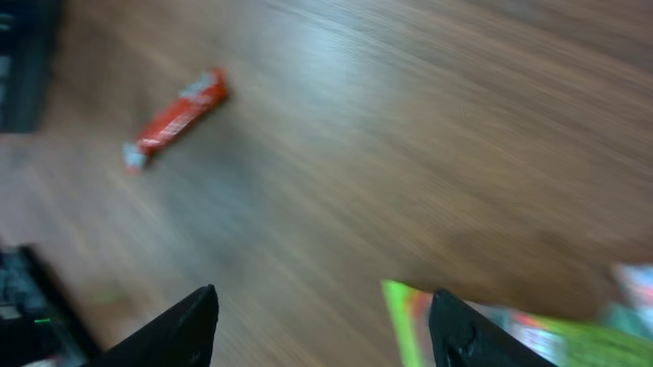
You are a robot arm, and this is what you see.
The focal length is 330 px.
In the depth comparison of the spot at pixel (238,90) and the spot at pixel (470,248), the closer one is the spot at pixel (470,248).
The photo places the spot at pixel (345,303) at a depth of 25.8 centimeters.
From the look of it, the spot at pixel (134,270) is 38.6 centimeters from the camera.
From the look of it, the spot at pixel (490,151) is 20.5 centimeters from the camera.
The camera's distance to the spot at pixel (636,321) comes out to 17.6 centimeters.
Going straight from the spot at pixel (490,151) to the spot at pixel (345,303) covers 15.2 centimeters.
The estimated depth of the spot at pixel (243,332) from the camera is 30.9 centimeters.
